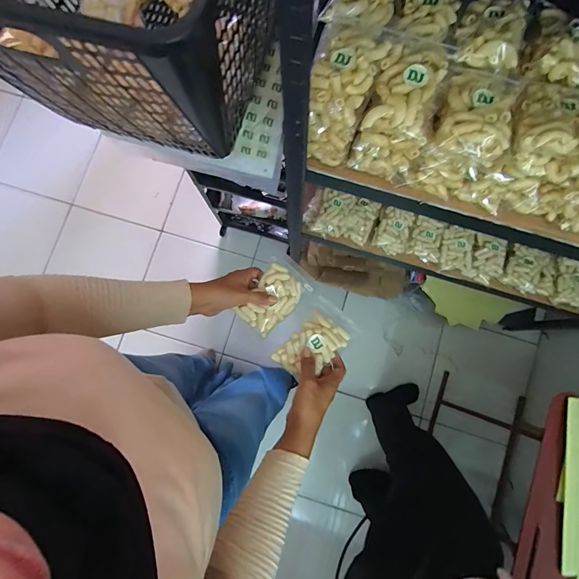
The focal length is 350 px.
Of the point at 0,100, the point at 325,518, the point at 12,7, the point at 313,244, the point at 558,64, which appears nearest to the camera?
the point at 12,7

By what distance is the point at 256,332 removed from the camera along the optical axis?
4.485ft

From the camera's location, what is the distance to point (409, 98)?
422 millimetres

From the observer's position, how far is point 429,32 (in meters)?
0.44

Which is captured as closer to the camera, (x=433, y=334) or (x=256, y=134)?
(x=256, y=134)

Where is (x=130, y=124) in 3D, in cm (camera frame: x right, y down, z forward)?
(-23.1, -23.9, 50.8)

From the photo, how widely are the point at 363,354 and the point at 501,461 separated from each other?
605 mm

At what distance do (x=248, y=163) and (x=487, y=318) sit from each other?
96.5 cm

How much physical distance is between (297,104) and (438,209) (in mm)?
300

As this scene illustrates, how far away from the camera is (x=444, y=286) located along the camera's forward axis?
1197mm

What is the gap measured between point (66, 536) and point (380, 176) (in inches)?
21.95

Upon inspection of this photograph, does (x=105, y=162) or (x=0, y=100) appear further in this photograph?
(x=0, y=100)

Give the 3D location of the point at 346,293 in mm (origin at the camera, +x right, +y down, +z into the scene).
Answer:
(213, 16, 1312)

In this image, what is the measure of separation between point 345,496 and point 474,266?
0.94 meters

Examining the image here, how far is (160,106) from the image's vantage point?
423 mm

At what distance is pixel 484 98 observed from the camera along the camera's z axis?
0.41m

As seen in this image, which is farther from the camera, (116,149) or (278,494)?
(116,149)

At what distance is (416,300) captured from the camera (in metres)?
1.25

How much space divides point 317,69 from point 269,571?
23.48 inches

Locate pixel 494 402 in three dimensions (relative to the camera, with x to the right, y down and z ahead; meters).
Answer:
(0.746, 0.411, 1.271)

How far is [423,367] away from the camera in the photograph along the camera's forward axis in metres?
1.32

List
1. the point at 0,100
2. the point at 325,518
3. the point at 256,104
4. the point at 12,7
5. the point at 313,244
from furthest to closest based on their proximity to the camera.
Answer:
the point at 0,100, the point at 325,518, the point at 313,244, the point at 256,104, the point at 12,7

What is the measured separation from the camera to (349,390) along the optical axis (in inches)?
52.23
